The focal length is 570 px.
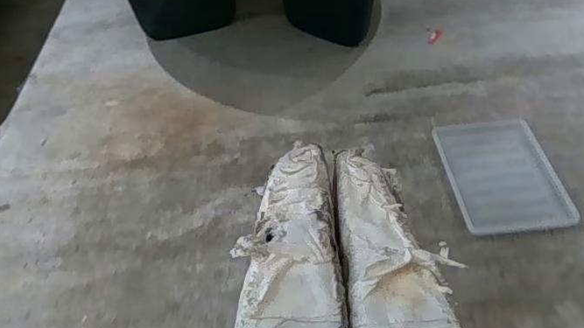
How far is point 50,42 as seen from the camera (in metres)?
1.525

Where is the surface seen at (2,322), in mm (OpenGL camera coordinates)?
(-462, -252, -866)

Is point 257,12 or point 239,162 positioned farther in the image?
point 257,12

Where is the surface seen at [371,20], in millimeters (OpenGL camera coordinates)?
(201, 364, -1463)

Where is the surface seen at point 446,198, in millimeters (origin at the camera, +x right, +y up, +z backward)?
(270, -62, -989)

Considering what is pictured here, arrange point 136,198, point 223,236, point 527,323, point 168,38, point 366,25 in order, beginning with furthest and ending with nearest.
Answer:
point 168,38 → point 366,25 → point 136,198 → point 223,236 → point 527,323

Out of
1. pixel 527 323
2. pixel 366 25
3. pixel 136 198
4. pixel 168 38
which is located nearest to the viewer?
pixel 527 323

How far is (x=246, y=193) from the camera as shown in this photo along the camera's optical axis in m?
1.035

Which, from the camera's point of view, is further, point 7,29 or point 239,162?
point 7,29

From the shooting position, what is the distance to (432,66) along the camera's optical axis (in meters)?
1.296

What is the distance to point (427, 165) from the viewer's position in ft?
3.467

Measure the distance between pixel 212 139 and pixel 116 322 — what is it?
439 millimetres

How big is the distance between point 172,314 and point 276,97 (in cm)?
56.7

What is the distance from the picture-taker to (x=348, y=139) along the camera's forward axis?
111.3 cm

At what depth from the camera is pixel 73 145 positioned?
1.184 metres

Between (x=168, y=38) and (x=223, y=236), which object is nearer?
(x=223, y=236)

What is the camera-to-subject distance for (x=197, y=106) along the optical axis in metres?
1.250

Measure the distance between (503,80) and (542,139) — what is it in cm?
20.1

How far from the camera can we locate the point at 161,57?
141.6 cm

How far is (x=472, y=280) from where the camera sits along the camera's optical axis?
2.825 ft

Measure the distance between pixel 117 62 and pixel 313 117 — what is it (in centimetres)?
55.7

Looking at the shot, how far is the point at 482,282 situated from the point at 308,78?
0.634 meters

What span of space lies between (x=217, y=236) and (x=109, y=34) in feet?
2.700
